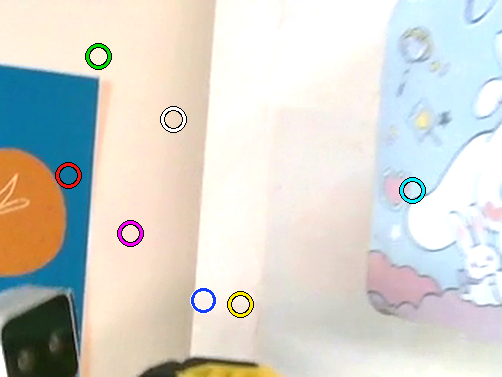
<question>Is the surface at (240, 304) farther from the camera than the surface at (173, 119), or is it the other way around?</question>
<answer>the surface at (173, 119)</answer>
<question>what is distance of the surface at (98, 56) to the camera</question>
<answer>779 mm</answer>
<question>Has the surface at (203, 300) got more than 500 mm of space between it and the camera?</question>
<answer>yes</answer>
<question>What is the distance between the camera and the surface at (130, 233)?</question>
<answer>775 mm</answer>
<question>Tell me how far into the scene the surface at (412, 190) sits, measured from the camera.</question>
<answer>233 mm</answer>
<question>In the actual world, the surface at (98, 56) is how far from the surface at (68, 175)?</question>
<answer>163 mm</answer>
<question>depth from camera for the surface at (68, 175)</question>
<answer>751 mm</answer>
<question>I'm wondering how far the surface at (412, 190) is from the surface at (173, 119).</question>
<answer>608 mm</answer>
